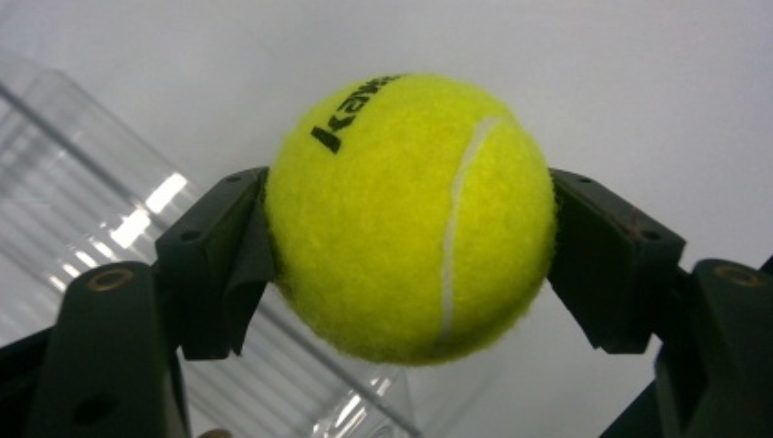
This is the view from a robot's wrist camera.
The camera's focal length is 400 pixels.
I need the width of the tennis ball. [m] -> Somewhere near 0.059 m.
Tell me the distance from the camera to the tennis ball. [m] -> Estimated at 0.065 m.
